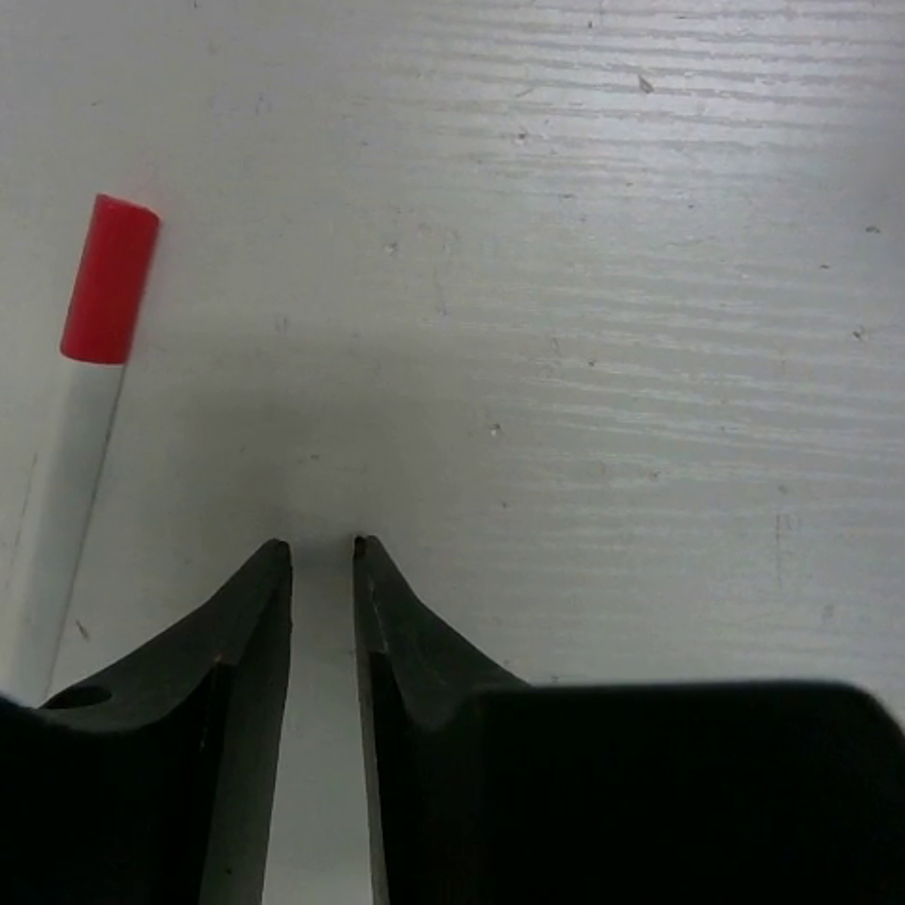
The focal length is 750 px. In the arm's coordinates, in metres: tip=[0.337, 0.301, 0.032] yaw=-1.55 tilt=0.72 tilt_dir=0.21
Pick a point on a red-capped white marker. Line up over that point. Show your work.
Red-capped white marker: pixel (108, 291)
Spot straight below the gripper: (325, 550)
Error right in the picture ≈ -0.040 m
Error up in the picture ≈ 0.052 m
Picture right, in the arm's axes = (cos(yaw), sin(yaw)) = (cos(-1.55), sin(-1.55)) = (0.021, -1.000)
Picture up, in the arm's axes = (-sin(yaw), cos(yaw)) = (1.000, 0.021)
Move = error right × picture right + error up × picture up = -0.040 × (0.021, -1.000) + 0.052 × (1.000, 0.021) = (0.051, 0.041) m
Target = tip + move = (0.337, 0.301) + (0.051, 0.041) = (0.388, 0.342) m
Distance to move = √(0.051² + 0.041²) = 0.065 m
Lined up before moving (within 0.02 m)? 0.065 ≥ 0.02, so no
